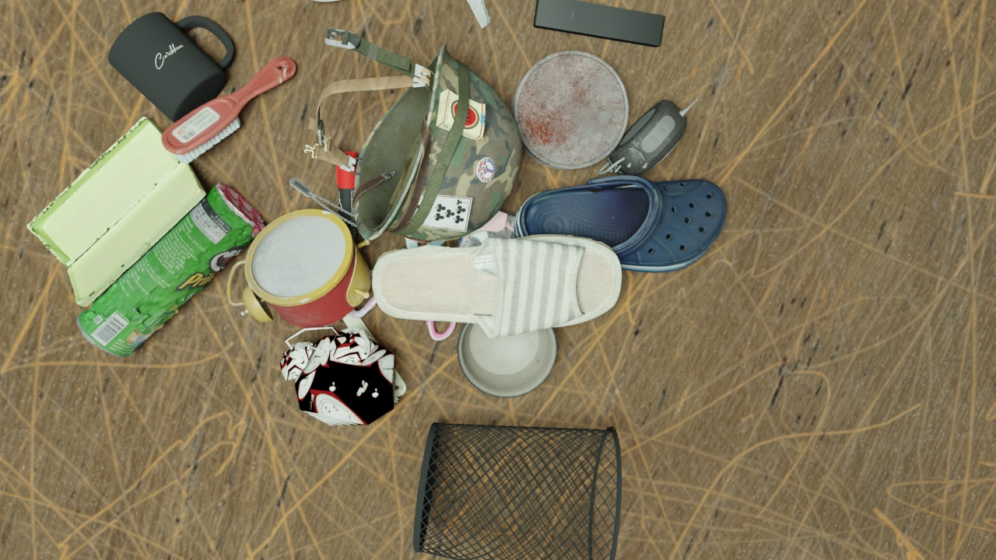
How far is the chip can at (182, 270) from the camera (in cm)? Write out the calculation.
Edges: (93, 345), (247, 200)
Physical size parallel to the image plane ≈ 23.7 cm
Apparent size = sqrt((247 - 93)^2 + (345 - 200)^2) = 212 px
Focal length ≈ 710 px
Depth = focal length * physical size / apparent size = 710 * 23.7 / 212 = 79.4 cm
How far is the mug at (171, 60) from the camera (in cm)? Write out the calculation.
Edges: (133, 21), (215, 97)
Physical size parallel to the image plane ≈ 12.2 cm
Apparent size = sqrt((215 - 133)^2 + (97 - 21)^2) = 112 px
Depth = focal length * physical size / apparent size = 710 * 12.2 / 112 = 77.3 cm
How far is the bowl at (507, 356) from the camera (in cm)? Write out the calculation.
Edges: (457, 357), (556, 357)
Physical size parallel to the image plane ≈ 11.7 cm
Apparent size = 556 - 457 = 99 px
Depth = focal length * physical size / apparent size = 710 * 11.7 / 99 = 83.9 cm
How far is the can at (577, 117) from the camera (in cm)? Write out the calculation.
Edges: (570, 51), (570, 169)
Physical size parallel to the image plane ≈ 13.6 cm
Apparent size = 169 - 51 = 118 px
Depth = focal length * physical size / apparent size = 710 * 13.6 / 118 = 81.8 cm
